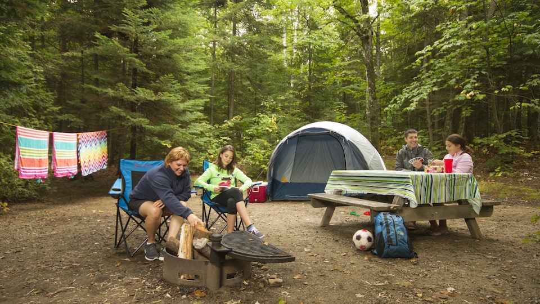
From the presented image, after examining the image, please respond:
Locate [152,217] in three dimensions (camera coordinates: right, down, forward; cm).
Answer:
(-105, 58, 285)

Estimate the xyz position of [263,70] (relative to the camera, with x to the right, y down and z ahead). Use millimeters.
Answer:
(-256, -3241, 12688)

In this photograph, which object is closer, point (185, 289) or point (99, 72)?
point (185, 289)

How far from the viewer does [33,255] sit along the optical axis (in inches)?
122

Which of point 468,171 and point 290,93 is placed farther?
point 290,93

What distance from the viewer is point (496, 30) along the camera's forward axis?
728 centimetres

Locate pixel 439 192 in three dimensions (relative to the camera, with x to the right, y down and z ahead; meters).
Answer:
(1.75, 0.42, 3.31)

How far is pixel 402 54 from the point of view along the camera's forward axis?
1173cm

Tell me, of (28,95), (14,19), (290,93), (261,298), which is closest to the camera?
(261,298)

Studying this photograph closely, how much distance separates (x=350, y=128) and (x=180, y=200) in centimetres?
445

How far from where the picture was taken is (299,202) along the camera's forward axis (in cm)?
668

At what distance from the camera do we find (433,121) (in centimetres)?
1139

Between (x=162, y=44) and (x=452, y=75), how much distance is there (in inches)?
279

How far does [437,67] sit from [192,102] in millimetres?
5835

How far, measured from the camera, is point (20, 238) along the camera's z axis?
372cm

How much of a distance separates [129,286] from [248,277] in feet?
2.87

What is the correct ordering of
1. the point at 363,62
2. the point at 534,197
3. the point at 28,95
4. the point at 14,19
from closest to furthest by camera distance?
the point at 14,19
the point at 534,197
the point at 28,95
the point at 363,62

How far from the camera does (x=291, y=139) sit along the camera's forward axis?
6.69m

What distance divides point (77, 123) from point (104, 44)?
2.74m

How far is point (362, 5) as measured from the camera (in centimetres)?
853

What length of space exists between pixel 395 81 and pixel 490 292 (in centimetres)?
1128

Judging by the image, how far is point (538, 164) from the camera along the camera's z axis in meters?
7.68

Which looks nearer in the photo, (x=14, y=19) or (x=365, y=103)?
(x=14, y=19)
